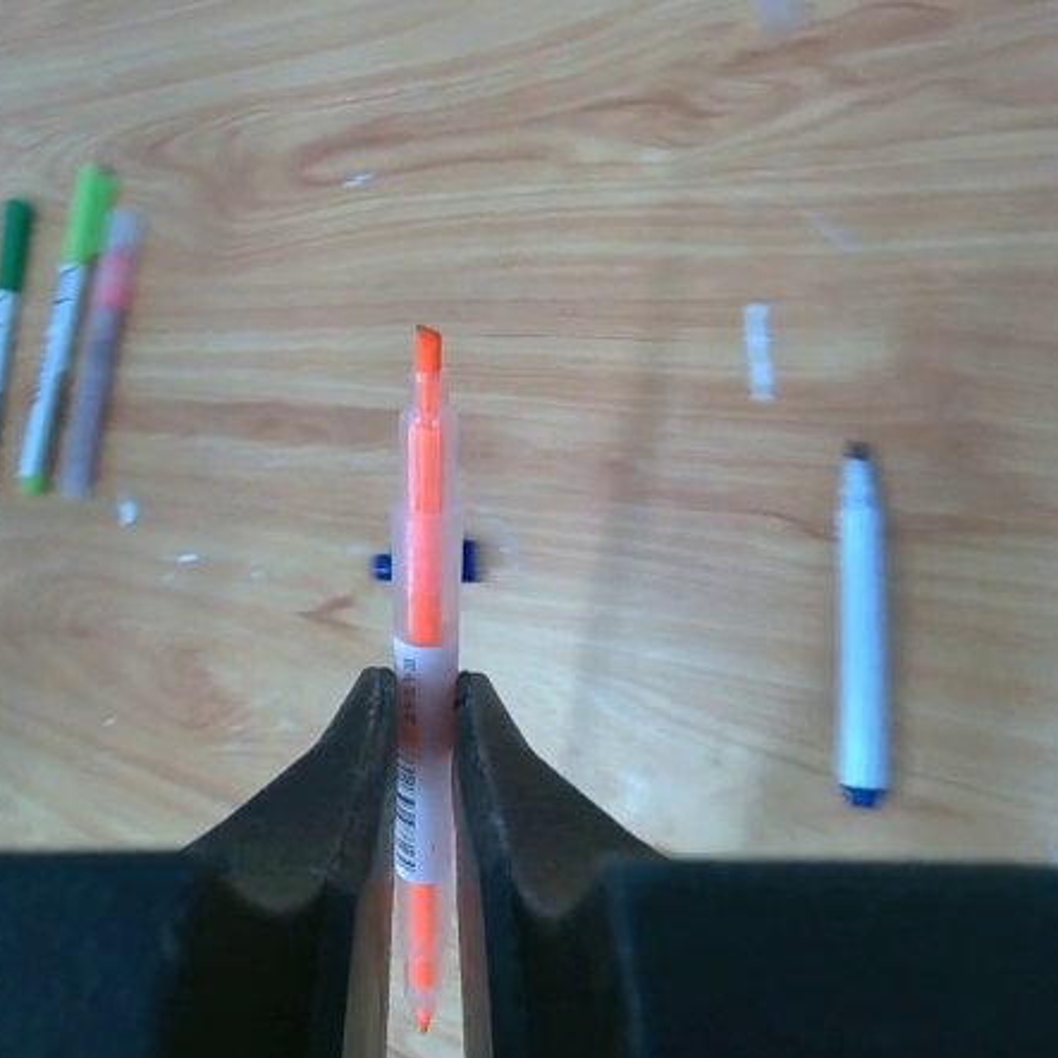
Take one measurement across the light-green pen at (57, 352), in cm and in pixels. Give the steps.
Actual span ≈ 14.1 cm
Endpoints: (26, 493), (99, 169)
Span in pixels = √((99 − 26)² + (493 − 169)²) = 332 px
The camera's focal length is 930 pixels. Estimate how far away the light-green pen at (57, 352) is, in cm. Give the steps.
Depth = focal length × actual span / span in pixels = 930 × 14.1 / 332 = 39.5 cm
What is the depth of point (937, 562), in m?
0.22
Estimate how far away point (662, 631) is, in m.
0.25
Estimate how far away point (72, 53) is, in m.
0.41
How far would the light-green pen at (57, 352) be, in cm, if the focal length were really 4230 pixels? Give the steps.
Depth = focal length × actual span / span in pixels = 4230 × 14.1 / 332 = 179.6 cm
